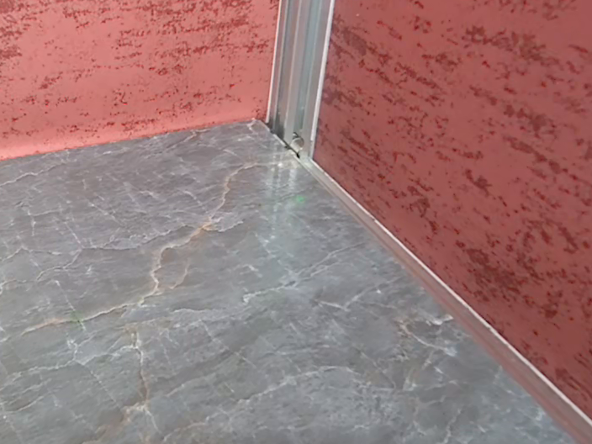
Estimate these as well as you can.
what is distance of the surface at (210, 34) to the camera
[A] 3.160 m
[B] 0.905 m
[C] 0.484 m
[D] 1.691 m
[C] 0.484 m
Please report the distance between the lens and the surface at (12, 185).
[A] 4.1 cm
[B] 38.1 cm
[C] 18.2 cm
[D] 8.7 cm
[B] 38.1 cm
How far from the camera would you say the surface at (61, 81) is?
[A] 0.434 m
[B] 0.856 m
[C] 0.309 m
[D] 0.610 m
[A] 0.434 m
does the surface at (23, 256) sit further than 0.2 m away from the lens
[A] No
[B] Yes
[B] Yes
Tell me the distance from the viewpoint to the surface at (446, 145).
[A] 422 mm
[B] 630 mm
[A] 422 mm
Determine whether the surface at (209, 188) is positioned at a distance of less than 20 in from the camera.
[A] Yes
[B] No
[A] Yes
